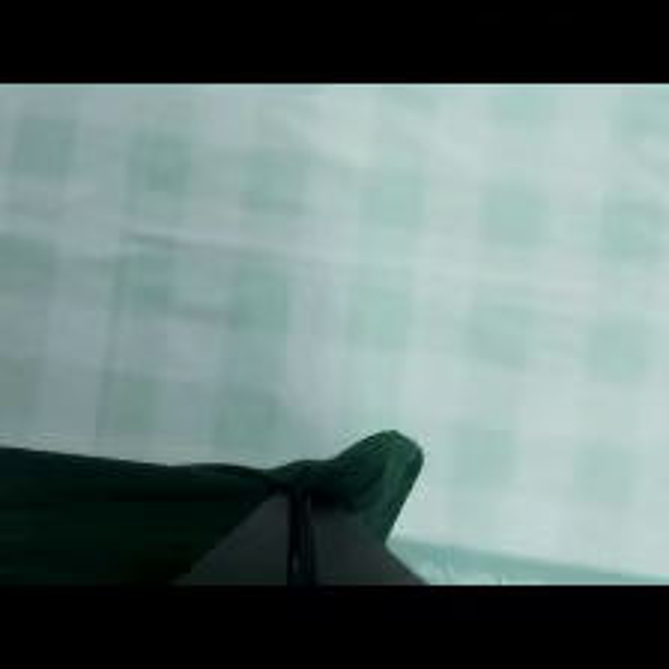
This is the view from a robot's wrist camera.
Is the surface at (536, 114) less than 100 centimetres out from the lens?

Yes

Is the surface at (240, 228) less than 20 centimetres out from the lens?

No

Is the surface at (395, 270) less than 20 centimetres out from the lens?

No

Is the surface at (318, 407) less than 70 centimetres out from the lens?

Yes

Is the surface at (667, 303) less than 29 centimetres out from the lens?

No

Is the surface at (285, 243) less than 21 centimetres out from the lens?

No

